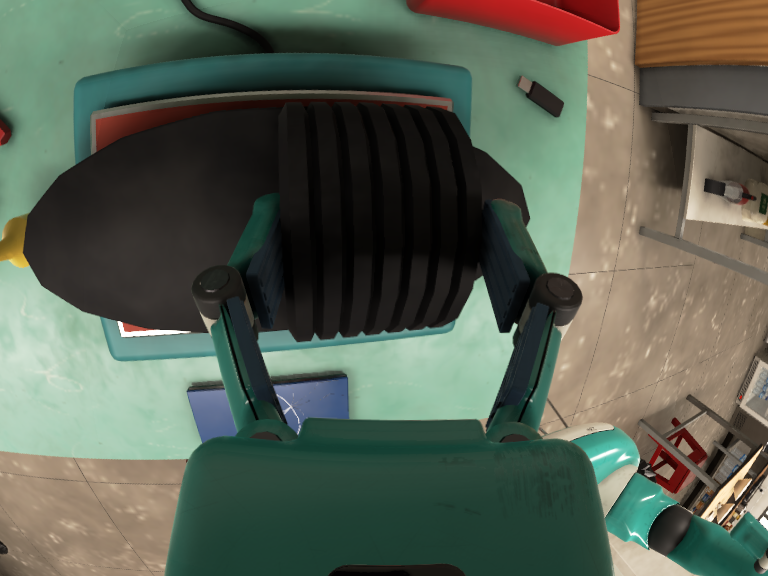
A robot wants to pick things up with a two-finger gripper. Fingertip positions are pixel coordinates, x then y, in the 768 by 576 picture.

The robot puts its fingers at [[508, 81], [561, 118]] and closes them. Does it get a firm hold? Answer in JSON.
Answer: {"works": true}

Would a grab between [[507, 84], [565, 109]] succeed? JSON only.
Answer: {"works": true}

